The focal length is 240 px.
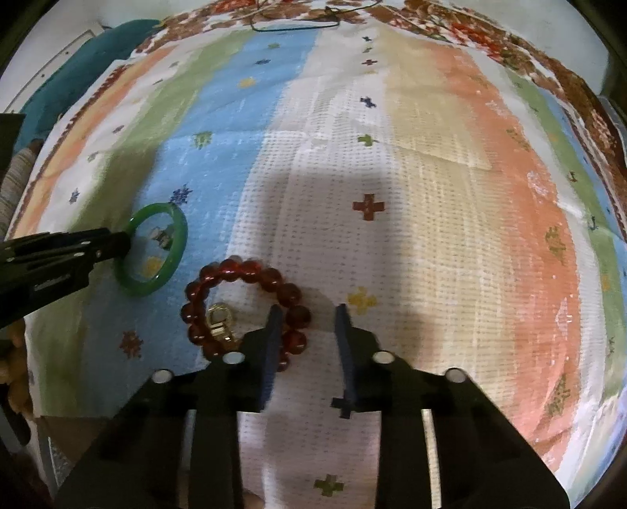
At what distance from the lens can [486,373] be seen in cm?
10.7

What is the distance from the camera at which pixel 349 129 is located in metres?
0.174

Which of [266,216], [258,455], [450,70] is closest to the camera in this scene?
[258,455]

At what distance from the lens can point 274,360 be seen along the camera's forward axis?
8.8cm

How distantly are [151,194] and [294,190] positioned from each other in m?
0.125

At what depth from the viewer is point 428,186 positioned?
0.152 meters

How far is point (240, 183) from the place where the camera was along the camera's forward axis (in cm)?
16.0

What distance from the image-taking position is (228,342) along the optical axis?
12.2cm

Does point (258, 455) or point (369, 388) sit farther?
point (258, 455)

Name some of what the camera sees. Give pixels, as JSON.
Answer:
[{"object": "red bead bracelet", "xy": [243, 269]}, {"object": "bangle", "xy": [178, 234]}, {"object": "gold ring", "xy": [221, 325]}]

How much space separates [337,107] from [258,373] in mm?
209

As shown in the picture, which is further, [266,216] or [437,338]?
[266,216]

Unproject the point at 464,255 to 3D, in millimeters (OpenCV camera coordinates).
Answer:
(98, -1, 134)

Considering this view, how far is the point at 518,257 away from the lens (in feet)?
0.432

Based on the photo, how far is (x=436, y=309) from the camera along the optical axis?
123 millimetres

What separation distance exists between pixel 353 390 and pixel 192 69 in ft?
1.426

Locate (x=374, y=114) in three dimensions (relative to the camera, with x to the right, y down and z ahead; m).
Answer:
(0.055, -0.125, 0.181)

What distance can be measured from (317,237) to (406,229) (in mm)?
56
